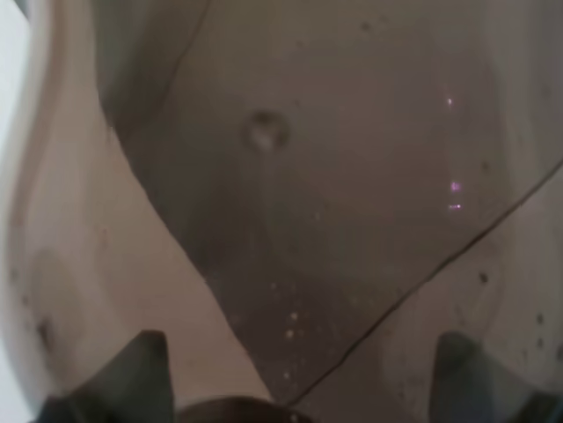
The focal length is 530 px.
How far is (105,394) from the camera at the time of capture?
0.091 meters

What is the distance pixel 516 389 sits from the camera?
0.095 metres

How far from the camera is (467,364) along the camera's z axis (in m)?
0.098

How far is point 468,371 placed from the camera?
0.327 ft

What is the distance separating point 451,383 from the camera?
0.105m

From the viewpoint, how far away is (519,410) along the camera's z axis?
84 millimetres

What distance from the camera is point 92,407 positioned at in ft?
0.283

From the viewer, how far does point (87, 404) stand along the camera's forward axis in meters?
0.088

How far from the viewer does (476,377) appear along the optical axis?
3.81 inches
